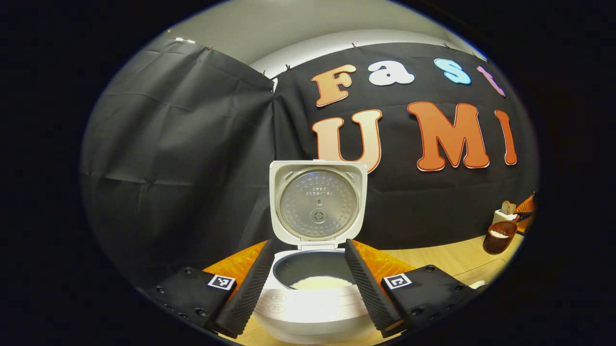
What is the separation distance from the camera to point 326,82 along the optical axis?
2.557 ft

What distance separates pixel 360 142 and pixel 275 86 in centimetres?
104.3

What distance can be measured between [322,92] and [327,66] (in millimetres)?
318

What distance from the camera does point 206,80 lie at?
580mm

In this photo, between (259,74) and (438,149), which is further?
(259,74)

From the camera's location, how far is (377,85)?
0.576 metres

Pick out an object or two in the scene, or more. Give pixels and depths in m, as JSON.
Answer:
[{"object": "orange mat", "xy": [385, 262], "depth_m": 0.090}]

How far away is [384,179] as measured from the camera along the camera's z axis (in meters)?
0.545

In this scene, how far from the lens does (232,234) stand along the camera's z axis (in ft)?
1.989

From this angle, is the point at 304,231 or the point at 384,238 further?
the point at 384,238

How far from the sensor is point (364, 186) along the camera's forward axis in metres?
0.373

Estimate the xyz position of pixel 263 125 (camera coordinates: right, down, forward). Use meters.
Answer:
(-0.283, -0.362, 0.912)

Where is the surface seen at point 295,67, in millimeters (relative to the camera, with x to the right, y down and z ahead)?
(-104, -1071, 1040)

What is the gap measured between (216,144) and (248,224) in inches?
18.15

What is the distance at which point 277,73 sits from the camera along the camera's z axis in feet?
3.823

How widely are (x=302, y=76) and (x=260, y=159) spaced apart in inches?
31.07

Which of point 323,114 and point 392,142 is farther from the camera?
point 323,114

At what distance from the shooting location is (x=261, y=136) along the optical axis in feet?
2.870
